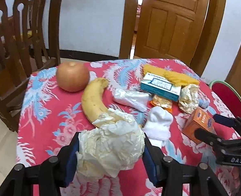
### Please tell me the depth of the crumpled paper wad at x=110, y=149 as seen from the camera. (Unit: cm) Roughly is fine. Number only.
9

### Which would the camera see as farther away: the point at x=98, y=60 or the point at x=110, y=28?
point at x=98, y=60

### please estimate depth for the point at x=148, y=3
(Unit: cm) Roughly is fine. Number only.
119

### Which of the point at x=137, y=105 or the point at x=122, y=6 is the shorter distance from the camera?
point at x=137, y=105

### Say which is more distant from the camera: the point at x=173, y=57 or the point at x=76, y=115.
point at x=173, y=57

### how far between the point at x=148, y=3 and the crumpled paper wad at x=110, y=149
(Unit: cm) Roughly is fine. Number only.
168

